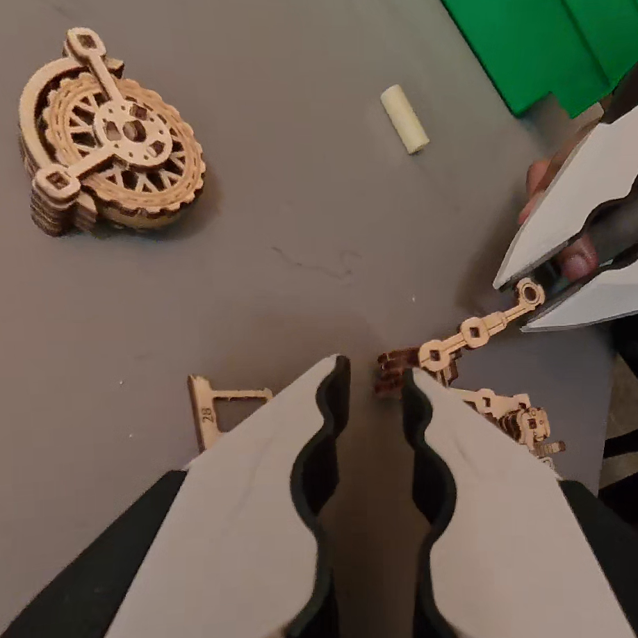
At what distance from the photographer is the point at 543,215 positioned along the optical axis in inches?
6.92

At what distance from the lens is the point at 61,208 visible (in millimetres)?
127

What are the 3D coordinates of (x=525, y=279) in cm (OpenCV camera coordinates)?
(6.9, -1.1, 18.2)

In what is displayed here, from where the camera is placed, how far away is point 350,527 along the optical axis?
150 mm

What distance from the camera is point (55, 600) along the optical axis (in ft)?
0.236

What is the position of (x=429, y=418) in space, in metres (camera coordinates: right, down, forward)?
(0.023, 0.021, 0.109)

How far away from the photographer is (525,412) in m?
0.172

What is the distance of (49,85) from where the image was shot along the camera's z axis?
0.140m

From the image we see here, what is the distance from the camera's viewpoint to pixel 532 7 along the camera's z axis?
307mm

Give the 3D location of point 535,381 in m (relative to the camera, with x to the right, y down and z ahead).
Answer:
(0.100, 0.030, 0.244)

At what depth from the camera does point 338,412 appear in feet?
0.363

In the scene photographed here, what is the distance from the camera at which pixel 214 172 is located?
0.176m
